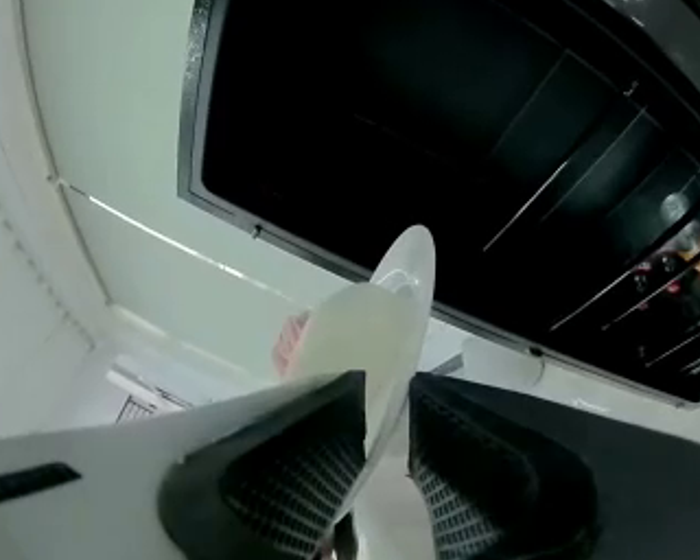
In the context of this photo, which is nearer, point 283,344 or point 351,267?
point 351,267

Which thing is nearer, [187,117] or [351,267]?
[187,117]

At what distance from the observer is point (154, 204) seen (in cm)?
148.2

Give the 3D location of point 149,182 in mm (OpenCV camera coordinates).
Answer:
(-919, -409, 1363)

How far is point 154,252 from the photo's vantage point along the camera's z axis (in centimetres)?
184.0

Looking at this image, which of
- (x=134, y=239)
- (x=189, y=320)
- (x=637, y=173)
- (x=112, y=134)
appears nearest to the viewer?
(x=637, y=173)

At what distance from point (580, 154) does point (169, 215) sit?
1661mm

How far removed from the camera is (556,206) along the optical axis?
1.712 ft

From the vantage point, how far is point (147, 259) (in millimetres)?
1935

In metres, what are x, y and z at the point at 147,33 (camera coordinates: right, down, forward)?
(-0.674, -0.744, 0.801)

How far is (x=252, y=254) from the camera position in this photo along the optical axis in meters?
1.563

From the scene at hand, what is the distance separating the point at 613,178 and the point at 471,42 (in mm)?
347

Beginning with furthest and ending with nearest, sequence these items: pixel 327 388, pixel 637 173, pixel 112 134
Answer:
pixel 112 134
pixel 637 173
pixel 327 388

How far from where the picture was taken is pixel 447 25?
363 mm

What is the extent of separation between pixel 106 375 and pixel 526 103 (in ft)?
16.029

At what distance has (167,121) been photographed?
1.064m

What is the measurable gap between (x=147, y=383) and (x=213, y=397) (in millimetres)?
1259

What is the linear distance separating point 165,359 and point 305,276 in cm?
244.3

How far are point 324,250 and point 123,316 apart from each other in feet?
10.740

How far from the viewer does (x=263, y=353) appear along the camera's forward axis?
251.5 cm

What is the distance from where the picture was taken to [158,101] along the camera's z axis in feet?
3.289

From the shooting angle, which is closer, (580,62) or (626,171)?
(580,62)

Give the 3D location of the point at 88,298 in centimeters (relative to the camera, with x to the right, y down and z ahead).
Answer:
(-235.4, 24.8, 266.7)
